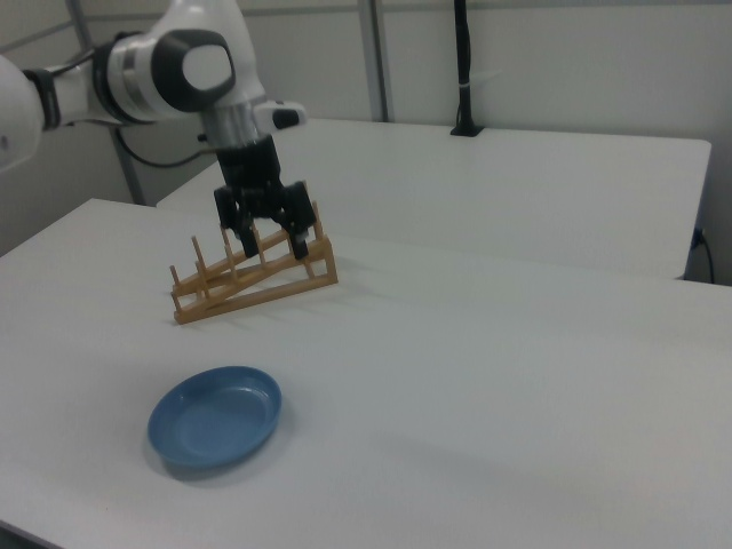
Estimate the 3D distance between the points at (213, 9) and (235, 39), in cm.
4.0
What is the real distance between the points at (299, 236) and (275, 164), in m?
0.097
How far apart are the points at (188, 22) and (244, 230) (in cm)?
29.4
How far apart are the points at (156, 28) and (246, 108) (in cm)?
13.4
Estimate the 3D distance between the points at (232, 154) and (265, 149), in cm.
4.2
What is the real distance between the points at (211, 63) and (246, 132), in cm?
10.3
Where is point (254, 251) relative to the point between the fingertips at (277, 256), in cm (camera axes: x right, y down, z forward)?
-3.5, -0.9, 2.3
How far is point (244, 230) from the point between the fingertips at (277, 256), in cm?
6.0
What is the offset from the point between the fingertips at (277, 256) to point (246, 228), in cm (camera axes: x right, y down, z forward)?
-4.4, -4.0, 1.0
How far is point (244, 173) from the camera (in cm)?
87.1
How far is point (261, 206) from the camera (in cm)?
90.1
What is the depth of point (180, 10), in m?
0.777
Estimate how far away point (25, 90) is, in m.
0.598
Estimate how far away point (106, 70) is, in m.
0.768
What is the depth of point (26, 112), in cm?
59.4
